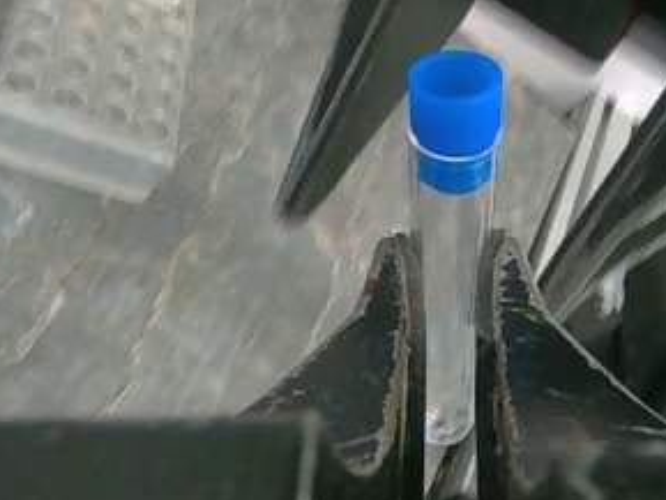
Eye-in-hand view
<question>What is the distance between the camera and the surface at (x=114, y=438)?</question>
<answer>~3.7 cm.</answer>
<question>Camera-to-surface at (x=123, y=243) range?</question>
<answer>~40.9 cm.</answer>
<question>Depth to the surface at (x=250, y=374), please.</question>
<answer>~41.0 cm.</answer>
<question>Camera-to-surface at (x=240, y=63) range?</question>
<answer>~50.0 cm.</answer>
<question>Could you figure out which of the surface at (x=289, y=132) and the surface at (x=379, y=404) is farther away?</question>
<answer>The surface at (x=289, y=132).</answer>
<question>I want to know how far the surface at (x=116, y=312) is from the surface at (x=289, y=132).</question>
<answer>~14.9 cm.</answer>
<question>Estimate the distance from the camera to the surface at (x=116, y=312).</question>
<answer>~39.2 cm.</answer>
